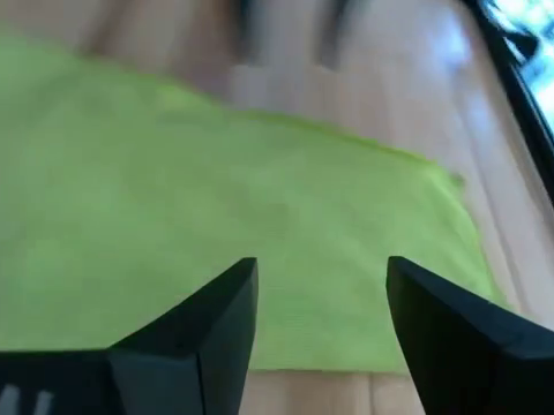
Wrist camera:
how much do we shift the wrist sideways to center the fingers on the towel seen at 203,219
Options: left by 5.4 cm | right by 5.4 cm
left by 5.4 cm
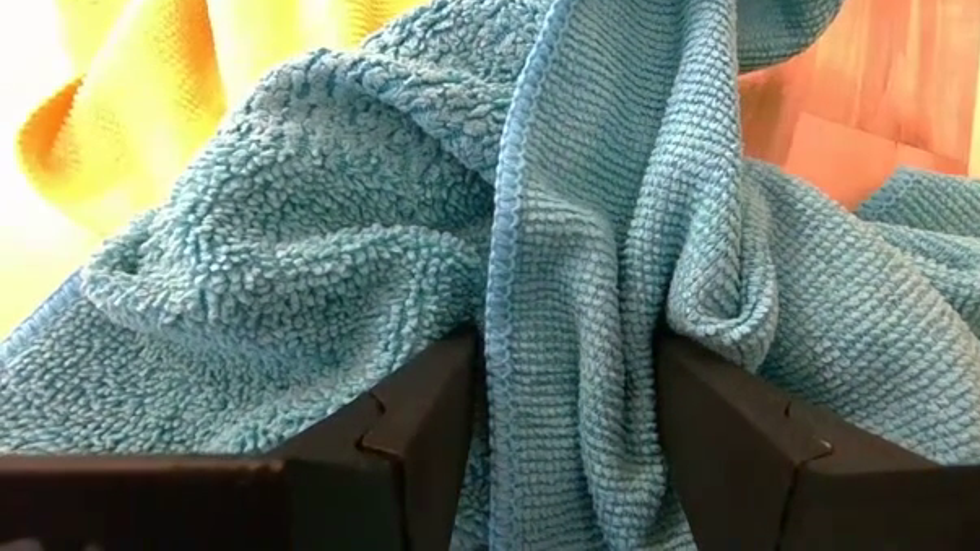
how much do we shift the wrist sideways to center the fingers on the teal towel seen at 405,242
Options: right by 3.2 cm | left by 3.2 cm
left by 3.2 cm
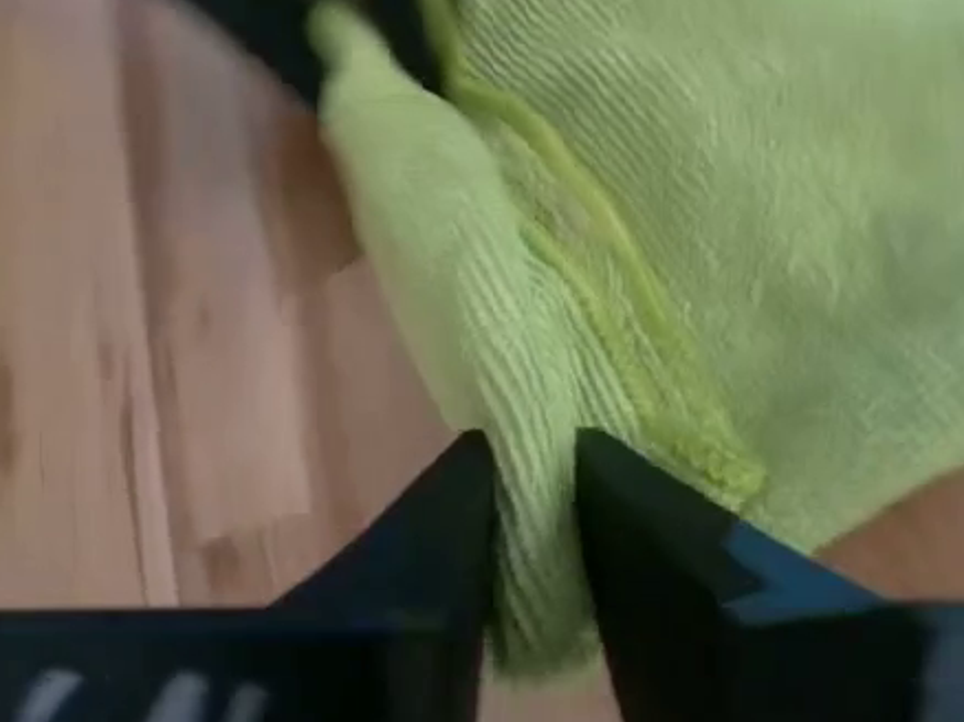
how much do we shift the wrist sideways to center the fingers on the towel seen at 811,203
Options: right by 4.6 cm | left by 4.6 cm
right by 4.6 cm
